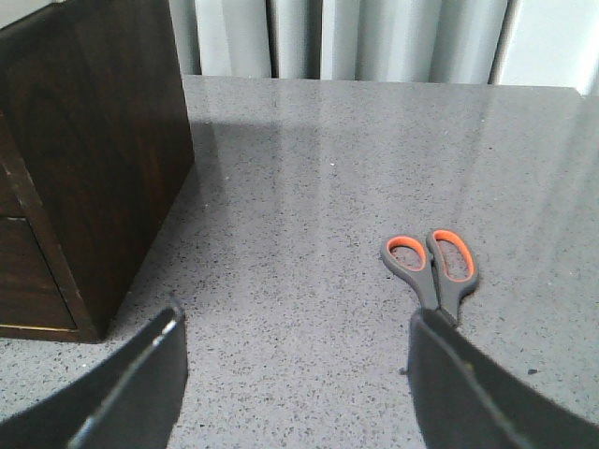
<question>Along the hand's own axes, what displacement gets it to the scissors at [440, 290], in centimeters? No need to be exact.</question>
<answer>11 centimetres to the right, 11 centimetres down, 21 centimetres forward.</answer>
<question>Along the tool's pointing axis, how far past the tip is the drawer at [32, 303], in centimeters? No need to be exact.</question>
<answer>~17 centimetres.</answer>
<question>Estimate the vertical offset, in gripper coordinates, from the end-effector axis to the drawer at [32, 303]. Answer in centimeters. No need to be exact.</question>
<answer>9 centimetres down.</answer>
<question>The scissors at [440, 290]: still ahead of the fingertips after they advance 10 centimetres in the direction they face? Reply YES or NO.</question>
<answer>YES.</answer>
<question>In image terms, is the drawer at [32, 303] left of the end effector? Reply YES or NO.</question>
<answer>YES.</answer>
